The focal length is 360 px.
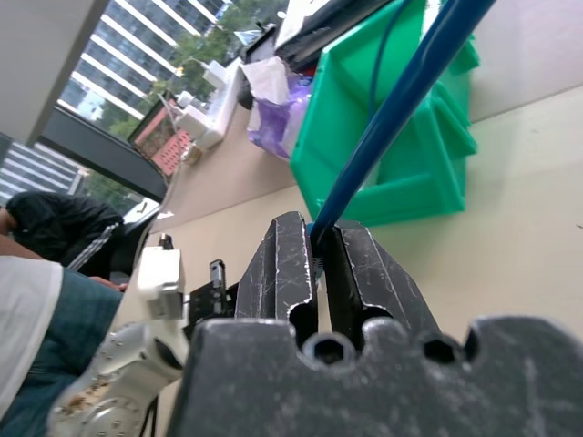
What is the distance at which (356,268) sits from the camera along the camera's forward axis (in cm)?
7.2

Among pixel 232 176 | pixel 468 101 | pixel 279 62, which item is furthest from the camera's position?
pixel 232 176

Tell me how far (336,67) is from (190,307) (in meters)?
0.258

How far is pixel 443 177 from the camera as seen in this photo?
233mm

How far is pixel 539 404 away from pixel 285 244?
0.049 m

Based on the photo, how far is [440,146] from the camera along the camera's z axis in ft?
0.734

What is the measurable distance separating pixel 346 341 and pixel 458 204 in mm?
218

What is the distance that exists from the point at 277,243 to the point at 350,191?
19 millimetres

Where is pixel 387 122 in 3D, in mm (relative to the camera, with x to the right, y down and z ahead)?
(18, -17, 66)

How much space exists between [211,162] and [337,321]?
655 millimetres

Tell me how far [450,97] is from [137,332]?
307 millimetres

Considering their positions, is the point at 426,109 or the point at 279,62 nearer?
the point at 426,109

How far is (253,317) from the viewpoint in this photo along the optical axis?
0.203 feet

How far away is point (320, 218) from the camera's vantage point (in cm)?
8.4

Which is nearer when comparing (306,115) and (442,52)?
(442,52)

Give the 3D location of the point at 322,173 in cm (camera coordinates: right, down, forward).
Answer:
(3.0, -3.8, 30.9)

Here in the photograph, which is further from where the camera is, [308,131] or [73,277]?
[73,277]

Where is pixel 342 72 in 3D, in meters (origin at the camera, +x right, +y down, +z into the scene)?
(0.053, -0.140, 0.346)

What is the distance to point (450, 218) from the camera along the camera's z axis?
25.7 centimetres

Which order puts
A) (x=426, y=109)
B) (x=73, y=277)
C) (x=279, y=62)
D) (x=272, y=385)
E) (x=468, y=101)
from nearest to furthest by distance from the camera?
1. (x=272, y=385)
2. (x=426, y=109)
3. (x=468, y=101)
4. (x=279, y=62)
5. (x=73, y=277)

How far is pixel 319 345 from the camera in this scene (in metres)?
0.058

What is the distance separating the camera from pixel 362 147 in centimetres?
6.9

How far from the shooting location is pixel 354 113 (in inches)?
13.83
